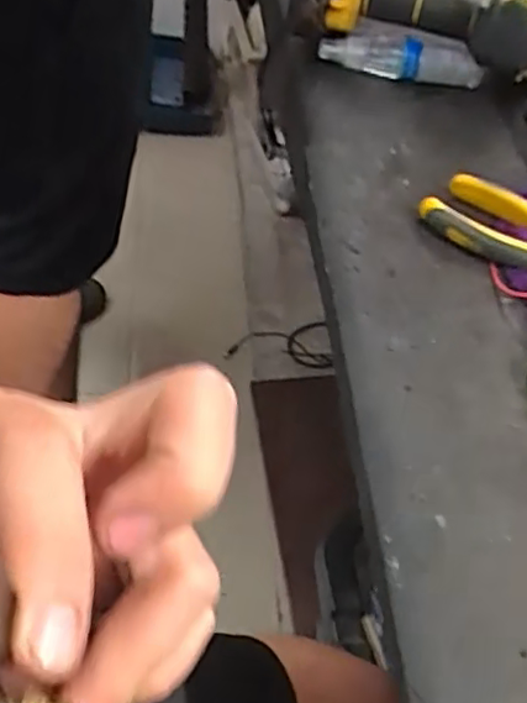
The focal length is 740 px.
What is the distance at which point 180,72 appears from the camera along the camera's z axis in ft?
6.961

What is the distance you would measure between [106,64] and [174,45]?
164.4 centimetres

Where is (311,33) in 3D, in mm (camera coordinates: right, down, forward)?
(40, -257, 652)

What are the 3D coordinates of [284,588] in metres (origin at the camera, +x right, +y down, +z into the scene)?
(0.034, 0.378, 1.141)

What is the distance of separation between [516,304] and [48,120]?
0.539 meters

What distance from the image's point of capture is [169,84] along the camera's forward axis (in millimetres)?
2080

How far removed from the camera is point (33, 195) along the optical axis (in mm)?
893

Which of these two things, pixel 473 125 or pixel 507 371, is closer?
pixel 507 371

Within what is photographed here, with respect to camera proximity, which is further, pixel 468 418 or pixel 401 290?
pixel 401 290

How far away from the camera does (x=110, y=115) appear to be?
0.772m

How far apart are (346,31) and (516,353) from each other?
1.137ft

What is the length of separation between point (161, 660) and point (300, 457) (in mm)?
1047

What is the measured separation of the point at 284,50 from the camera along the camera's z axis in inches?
25.87

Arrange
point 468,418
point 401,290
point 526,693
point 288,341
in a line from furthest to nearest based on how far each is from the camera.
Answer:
1. point 288,341
2. point 401,290
3. point 468,418
4. point 526,693

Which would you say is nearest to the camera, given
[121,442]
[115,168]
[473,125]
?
[121,442]

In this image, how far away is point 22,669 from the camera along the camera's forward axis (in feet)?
0.479

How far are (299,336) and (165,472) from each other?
1317mm

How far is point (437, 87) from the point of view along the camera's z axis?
2.244 feet

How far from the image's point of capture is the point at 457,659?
32.0cm

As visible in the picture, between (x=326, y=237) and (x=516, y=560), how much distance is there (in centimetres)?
25.5

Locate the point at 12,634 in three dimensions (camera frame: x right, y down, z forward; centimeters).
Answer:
(-5.1, 5.7, 14.5)

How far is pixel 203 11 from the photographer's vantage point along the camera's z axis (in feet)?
6.485

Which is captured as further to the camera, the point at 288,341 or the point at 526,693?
the point at 288,341
